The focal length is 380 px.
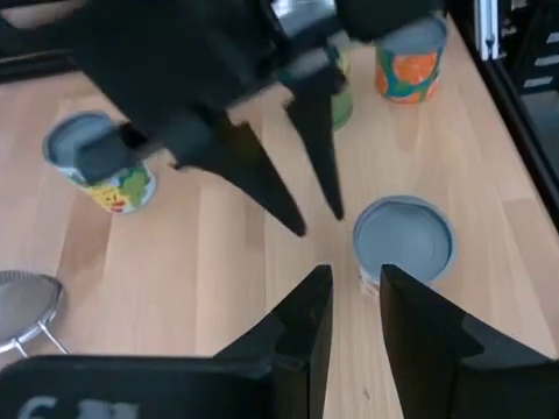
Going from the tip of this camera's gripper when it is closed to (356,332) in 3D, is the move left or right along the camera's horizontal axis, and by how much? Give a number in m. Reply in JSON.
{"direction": "right", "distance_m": 0.034}

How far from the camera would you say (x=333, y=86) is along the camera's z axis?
0.169m

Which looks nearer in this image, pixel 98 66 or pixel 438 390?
pixel 438 390

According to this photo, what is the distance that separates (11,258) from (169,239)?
166 millimetres

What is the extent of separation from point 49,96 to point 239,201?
0.327 m

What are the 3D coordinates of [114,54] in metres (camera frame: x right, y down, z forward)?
(-0.050, -0.048, 0.122)

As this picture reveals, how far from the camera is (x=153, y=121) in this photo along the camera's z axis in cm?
13.7

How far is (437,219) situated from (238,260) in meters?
0.192

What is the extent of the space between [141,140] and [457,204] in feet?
0.782

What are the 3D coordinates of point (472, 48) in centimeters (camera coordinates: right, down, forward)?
(23.7, -19.9, 44.0)

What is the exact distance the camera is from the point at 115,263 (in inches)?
15.08

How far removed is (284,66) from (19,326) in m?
0.324

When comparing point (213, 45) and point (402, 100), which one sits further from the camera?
point (402, 100)

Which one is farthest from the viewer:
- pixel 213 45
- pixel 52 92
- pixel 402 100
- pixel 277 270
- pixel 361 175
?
pixel 52 92

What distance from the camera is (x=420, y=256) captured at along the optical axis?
0.749 feet

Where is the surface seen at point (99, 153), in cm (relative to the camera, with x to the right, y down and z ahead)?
(-8.6, -2.7, 19.1)

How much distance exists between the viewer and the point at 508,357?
54mm

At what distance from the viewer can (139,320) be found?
1.144 ft

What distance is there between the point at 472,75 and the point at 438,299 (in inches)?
16.74

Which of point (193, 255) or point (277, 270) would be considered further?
point (193, 255)

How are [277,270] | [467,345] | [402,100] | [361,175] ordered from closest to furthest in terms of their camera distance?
[467,345]
[277,270]
[361,175]
[402,100]

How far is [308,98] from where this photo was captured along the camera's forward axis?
17.1 cm

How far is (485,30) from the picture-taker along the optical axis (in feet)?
1.378

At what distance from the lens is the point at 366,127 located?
13.84 inches

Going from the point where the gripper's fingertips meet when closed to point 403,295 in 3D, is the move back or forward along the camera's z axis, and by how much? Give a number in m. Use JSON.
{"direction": "back", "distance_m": 0.027}

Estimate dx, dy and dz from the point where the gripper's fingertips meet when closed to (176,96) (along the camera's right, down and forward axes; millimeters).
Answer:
(-56, -58, 23)

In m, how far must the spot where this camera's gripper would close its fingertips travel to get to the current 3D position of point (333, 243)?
0.194
